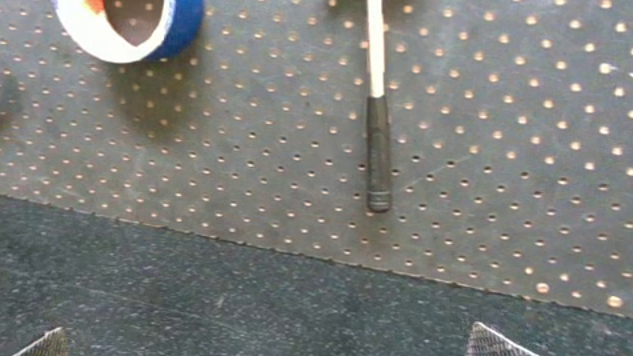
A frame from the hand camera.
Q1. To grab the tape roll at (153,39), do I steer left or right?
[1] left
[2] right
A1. 1

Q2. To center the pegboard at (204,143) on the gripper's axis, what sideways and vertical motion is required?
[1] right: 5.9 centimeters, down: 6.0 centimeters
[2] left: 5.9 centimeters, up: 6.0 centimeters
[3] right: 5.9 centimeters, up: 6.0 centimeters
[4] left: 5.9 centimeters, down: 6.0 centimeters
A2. 4

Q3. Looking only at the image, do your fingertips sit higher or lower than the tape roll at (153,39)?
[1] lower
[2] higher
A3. 1

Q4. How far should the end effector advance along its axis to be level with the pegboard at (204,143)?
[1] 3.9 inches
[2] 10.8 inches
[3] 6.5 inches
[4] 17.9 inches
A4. 2

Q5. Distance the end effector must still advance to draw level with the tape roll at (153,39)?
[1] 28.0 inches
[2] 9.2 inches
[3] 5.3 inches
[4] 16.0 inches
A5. 2

